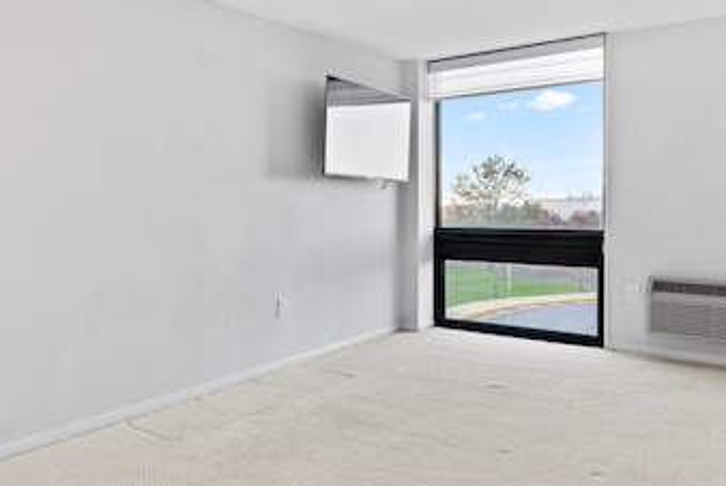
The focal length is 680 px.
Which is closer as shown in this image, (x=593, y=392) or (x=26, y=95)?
(x=26, y=95)

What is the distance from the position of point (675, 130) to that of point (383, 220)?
217 centimetres

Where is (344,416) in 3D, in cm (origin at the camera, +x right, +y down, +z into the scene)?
(-11, 87, 354)

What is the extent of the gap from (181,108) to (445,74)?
9.24ft

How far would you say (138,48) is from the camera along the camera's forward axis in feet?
11.0

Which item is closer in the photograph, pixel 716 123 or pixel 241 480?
pixel 241 480

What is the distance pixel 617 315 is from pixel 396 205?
6.07 feet

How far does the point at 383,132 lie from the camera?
5.02 m

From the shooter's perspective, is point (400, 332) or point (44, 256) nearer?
point (44, 256)

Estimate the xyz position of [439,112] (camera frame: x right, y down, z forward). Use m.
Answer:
(0.64, -1.13, 5.95)

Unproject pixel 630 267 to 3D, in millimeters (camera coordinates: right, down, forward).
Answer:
(1881, 162, 5124)

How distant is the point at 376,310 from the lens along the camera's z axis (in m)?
5.52

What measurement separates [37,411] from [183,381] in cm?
88

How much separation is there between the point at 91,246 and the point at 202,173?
32.8 inches

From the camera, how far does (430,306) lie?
235 inches

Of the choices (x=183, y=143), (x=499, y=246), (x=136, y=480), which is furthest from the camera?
(x=499, y=246)

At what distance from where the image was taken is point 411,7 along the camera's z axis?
4.15m

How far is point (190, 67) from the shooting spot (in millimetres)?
3663

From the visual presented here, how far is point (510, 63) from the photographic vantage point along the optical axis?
5.43 metres

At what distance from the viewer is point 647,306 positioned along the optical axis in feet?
16.3

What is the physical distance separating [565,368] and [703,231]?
133 centimetres

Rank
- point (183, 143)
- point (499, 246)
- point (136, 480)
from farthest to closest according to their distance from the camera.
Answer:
point (499, 246) > point (183, 143) > point (136, 480)

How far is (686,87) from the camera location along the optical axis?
4813 mm
